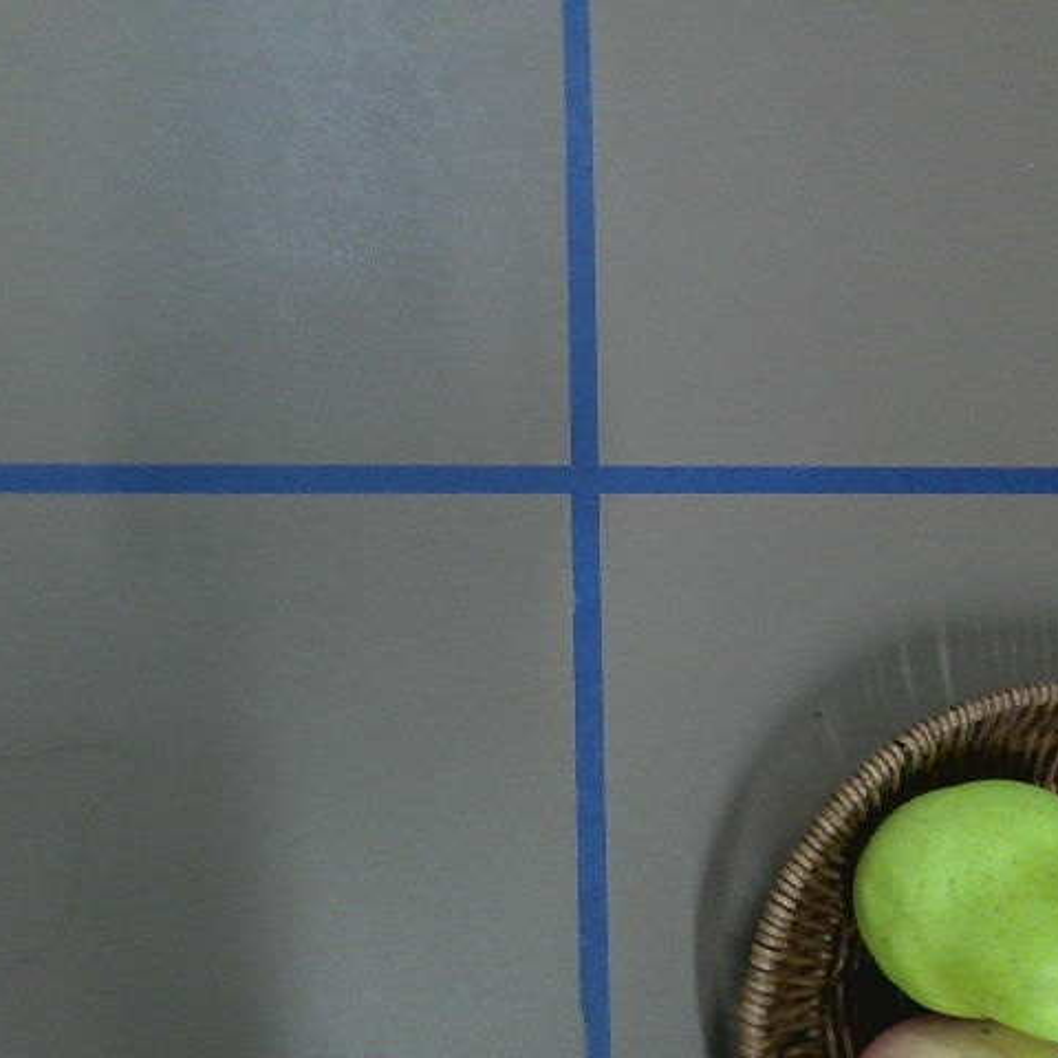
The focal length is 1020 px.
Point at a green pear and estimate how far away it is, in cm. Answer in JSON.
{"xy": [990, 891], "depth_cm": 28.0}
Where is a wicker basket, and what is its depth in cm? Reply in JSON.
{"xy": [818, 1001], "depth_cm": 33.1}
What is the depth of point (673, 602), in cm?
35.3
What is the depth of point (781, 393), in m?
0.361
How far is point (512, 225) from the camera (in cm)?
35.8
